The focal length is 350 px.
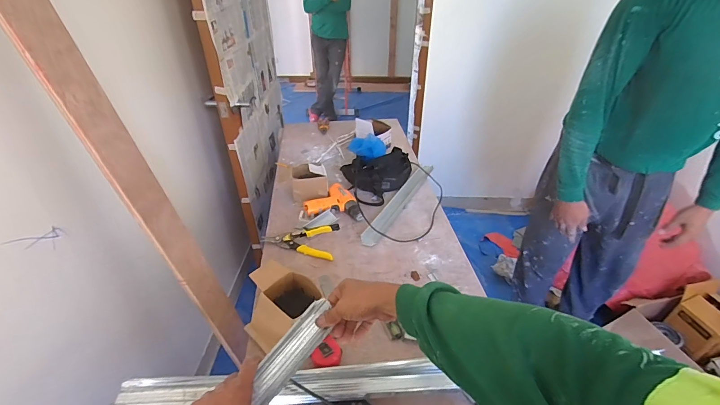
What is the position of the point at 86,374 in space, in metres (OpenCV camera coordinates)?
(-0.671, 0.422, 0.859)

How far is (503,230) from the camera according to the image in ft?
7.034

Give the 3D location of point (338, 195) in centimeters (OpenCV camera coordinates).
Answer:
(-7.2, -2.5, 118.2)

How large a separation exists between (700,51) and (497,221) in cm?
153.0

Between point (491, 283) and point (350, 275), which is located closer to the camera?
point (350, 275)

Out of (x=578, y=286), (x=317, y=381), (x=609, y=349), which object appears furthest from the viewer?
(x=578, y=286)

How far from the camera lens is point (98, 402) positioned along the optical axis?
883 millimetres

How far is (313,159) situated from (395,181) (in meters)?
0.390

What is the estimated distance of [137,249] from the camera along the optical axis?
3.266 ft

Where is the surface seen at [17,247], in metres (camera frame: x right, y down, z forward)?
(-0.646, 0.085, 0.660)

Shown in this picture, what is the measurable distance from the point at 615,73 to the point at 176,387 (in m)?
1.178

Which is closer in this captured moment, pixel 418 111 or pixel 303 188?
pixel 303 188

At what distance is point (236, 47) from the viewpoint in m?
1.224

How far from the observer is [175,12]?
113.5 cm

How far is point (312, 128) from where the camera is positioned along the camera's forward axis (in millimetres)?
1696

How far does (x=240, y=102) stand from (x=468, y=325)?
113.3 centimetres

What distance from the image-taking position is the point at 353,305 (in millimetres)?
530

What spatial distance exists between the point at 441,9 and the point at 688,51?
128.1cm

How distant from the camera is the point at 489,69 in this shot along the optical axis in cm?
189.9

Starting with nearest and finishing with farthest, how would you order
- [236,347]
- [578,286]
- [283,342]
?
[283,342] → [236,347] → [578,286]

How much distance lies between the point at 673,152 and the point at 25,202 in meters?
1.469

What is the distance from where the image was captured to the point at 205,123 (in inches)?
52.86

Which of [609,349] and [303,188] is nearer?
[609,349]
